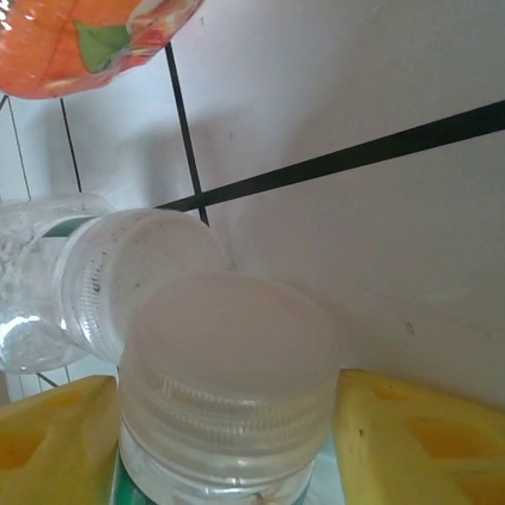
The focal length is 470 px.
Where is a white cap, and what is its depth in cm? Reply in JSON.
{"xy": [229, 370], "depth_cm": 7.8}
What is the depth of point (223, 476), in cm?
7.6
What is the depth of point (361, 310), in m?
0.093
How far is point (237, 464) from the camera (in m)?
0.075
